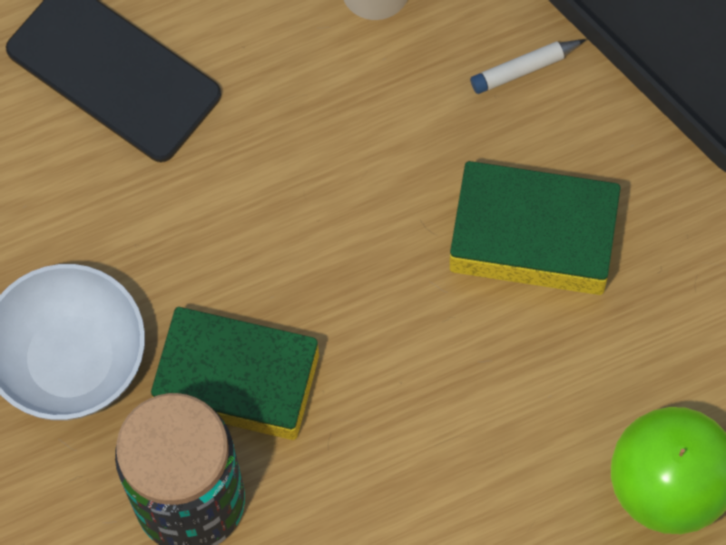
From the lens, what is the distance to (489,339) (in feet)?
5.331

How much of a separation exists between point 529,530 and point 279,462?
0.569 ft

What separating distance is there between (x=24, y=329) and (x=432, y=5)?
375 millimetres

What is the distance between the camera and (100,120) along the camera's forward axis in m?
1.679

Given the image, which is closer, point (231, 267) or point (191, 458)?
point (191, 458)

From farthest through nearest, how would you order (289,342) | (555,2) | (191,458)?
1. (555,2)
2. (289,342)
3. (191,458)

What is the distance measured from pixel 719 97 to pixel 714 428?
0.269 meters

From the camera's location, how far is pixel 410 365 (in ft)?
5.313

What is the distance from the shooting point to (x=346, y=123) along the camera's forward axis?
168.2 centimetres

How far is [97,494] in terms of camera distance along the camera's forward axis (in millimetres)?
1592

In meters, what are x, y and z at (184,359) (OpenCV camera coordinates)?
(-0.120, 0.058, 1.590)

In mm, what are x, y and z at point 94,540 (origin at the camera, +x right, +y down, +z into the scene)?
(-179, 178, 1582)

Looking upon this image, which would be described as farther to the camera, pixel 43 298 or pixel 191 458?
pixel 43 298

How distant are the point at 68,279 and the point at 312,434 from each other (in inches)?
7.78

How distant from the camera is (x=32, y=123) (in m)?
1.686

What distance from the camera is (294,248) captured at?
1.650 metres

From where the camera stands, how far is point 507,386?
5.293 feet

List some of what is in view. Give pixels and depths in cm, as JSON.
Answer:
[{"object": "sponge", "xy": [239, 371], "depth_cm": 158.6}, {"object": "bowl", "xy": [67, 341], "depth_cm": 162.5}]
